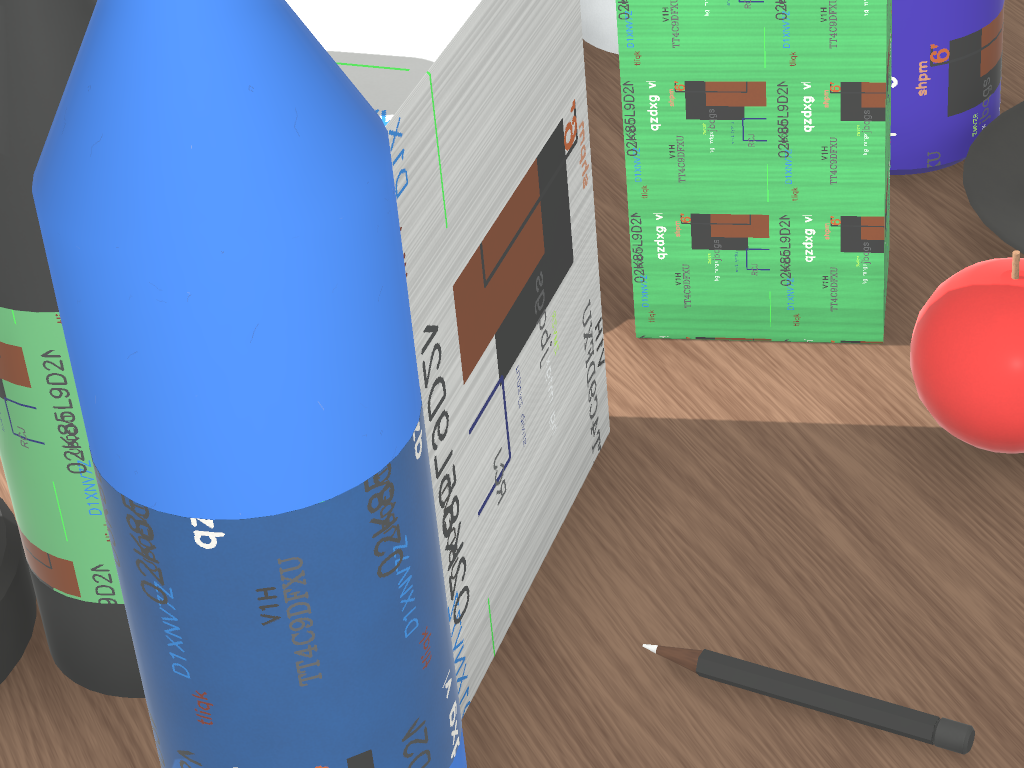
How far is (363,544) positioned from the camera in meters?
0.616

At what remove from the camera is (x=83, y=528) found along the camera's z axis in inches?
29.13

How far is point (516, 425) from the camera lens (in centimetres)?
77.2

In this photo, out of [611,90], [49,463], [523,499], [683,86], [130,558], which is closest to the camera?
[130,558]

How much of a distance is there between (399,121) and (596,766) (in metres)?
0.217

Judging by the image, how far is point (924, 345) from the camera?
2.720ft

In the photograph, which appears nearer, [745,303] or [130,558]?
[130,558]

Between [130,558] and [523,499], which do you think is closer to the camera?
[130,558]

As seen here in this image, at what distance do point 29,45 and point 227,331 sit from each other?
143 millimetres

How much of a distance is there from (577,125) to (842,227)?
0.137 metres

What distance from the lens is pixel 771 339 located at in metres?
0.916

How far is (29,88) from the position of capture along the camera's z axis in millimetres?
666

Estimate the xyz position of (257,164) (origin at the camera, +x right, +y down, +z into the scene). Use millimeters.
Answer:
(-59, -51, 554)

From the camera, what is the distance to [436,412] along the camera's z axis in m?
0.699

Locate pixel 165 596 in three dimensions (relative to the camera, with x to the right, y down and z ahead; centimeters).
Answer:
(-9.0, 5.5, 62.2)

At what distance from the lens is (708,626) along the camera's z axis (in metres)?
0.786

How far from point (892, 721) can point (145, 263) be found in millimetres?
298
